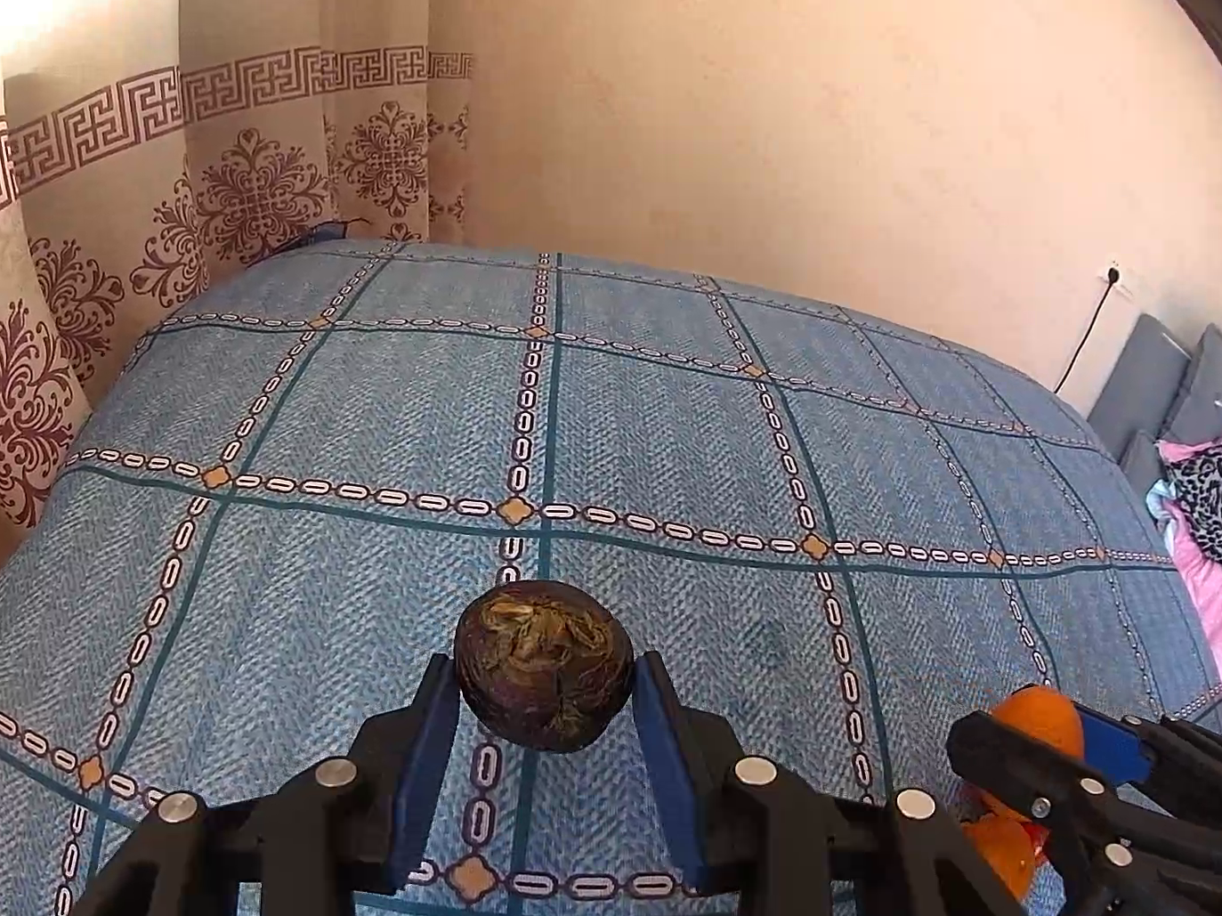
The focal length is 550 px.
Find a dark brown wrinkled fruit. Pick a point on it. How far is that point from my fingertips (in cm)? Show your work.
Where the fingertips would meet: pixel (544, 671), depth ≈ 13.1 cm
Dark brown wrinkled fruit: pixel (545, 664), depth ≈ 11.0 cm
Ahead = object depth − fingertip depth = 11.0 − 13.1 = -2.1 cm
Right of the fingertips ≈ 0.0 cm
Down from the fingertips ≈ -0.7 cm
Total distance = √(ahead² + right² + down²) = √((-2.1)² + 0.0² + (-0.7)²) = 2.2 cm
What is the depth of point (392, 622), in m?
0.173
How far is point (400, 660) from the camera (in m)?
0.164
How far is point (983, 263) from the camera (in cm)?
78.8
